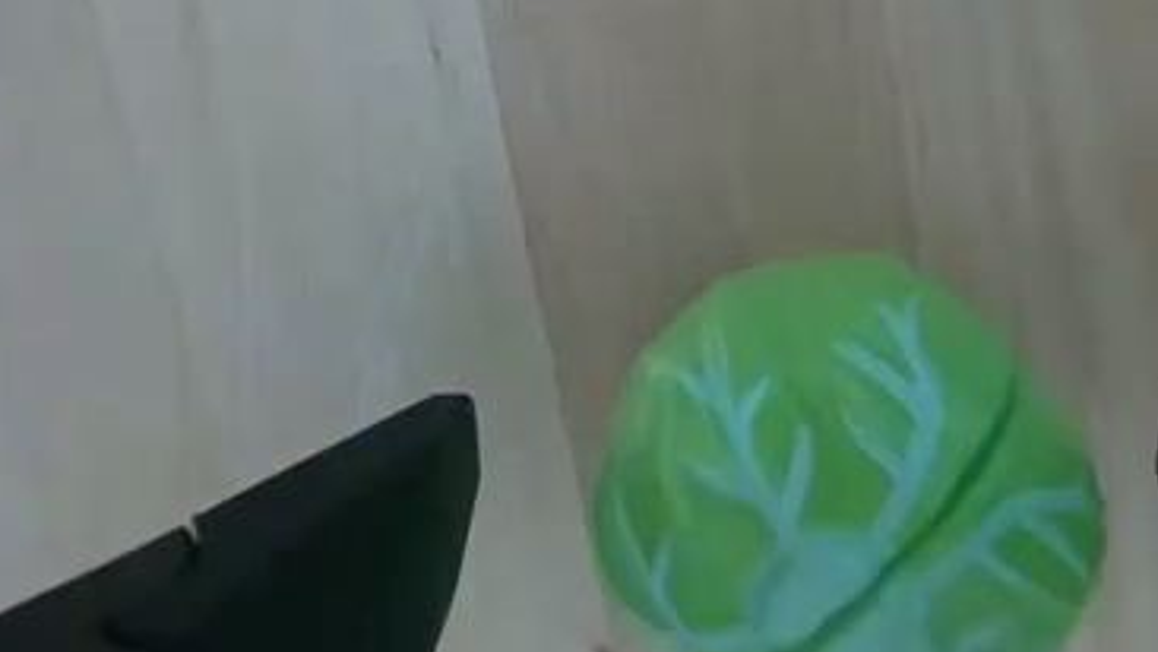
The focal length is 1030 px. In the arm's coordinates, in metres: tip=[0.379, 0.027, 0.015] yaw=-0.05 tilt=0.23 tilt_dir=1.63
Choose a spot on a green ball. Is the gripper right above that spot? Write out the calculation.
Green ball: at (849, 523)
Where the gripper would land: (830, 448)
Gap right in the image ≈ 0.000 m
Gap up in the image ≈ 0.000 m
Image right, in the arm's axes = (cos(yaw), sin(yaw)) = (cos(-0.05), sin(-0.05)) = (0.999, -0.050)
Image up, in the arm's axes = (-sin(yaw), cos(yaw)) = (0.050, 0.999)
Move = gap right × image right + gap up × image up = 0.000 × (0.999, -0.050) + 0.000 × (0.050, 0.999) = (0.000, 0.000) m
Goal = tip + move = (0.379, 0.027) + (0.000, 0.000) = (0.379, 0.027) m
Length of the move = √(0.000² + 0.000²) = 0.000 m
Lined up (within 0.02 m)? 0.000 < 0.02, so yes
